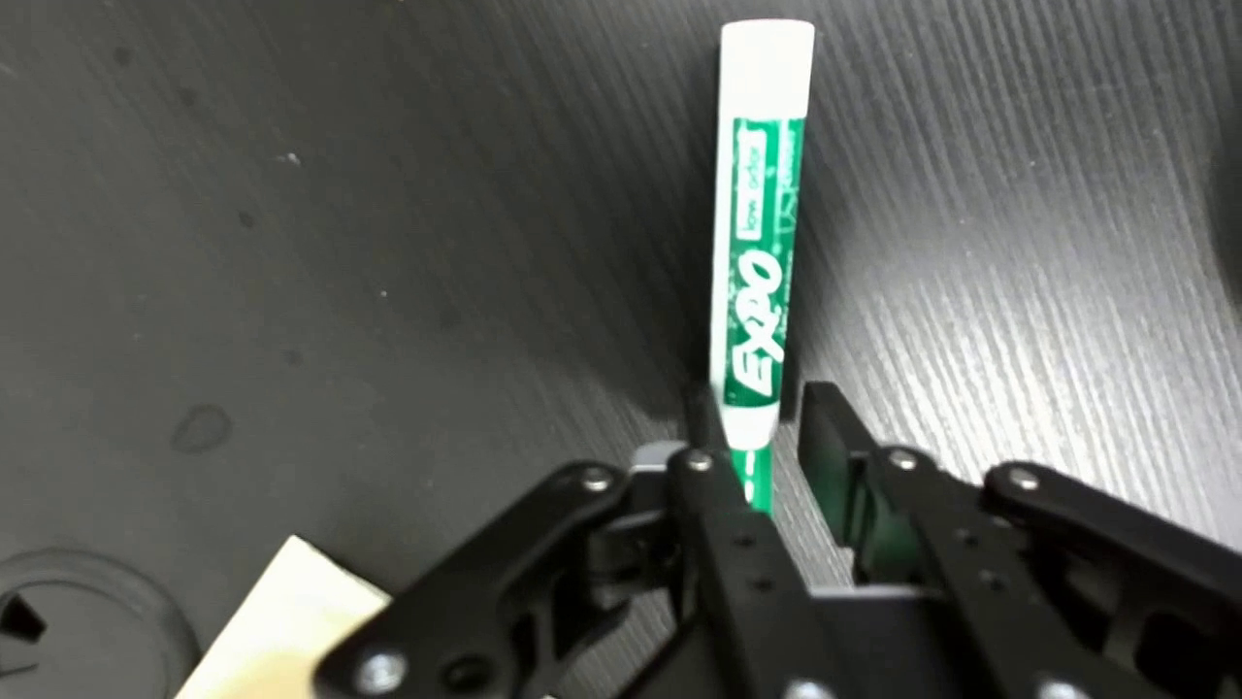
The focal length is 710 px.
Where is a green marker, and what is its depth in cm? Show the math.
Location: (761, 242)
Edges: (712, 261), (792, 268)
Span in pixels = sqrt((792 - 712)^2 + (268 - 261)^2) = 80 px
Physical span ≈ 1.7 cm
Distance = focal length * physical span / span in pixels = 710 * 1.7 / 80 = 15.1 cm
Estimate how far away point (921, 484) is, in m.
0.119
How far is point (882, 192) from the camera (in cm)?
16.0
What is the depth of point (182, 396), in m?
0.180
